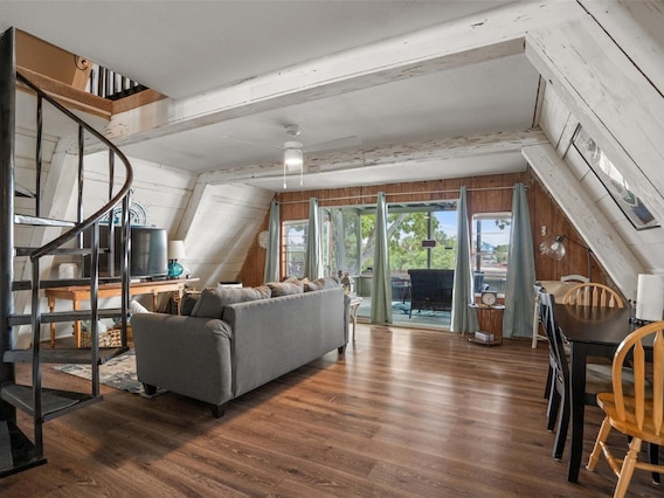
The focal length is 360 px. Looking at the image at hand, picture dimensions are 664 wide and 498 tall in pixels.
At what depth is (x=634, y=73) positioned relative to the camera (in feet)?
4.68

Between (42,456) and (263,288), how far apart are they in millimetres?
1788

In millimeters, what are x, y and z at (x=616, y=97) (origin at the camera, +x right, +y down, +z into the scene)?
(1195, -635, 1515)

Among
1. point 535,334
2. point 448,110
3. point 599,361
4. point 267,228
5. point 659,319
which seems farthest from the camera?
point 267,228

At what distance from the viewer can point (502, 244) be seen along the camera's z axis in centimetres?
572

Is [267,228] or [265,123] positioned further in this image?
[267,228]

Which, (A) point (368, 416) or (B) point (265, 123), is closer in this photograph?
(A) point (368, 416)

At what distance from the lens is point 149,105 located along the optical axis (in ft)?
10.2

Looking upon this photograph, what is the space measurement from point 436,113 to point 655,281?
79.6 inches

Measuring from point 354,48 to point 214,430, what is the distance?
261 centimetres

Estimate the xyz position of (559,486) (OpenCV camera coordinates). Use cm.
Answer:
(118, 123, 188)

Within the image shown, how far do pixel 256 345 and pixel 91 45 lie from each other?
90.1 inches

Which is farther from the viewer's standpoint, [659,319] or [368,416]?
[368,416]

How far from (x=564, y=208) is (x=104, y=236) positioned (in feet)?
17.9

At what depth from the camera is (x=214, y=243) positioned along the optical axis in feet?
22.0

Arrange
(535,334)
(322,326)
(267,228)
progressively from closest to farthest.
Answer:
(322,326) < (535,334) < (267,228)

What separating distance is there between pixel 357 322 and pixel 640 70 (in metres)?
5.38

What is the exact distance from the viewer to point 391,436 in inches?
94.2

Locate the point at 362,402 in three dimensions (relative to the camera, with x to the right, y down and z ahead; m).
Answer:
(0.25, 1.24, 2.92)

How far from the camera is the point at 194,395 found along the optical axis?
9.06 feet

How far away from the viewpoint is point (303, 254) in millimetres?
7209

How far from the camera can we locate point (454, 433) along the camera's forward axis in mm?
2443

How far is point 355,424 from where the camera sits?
2549mm
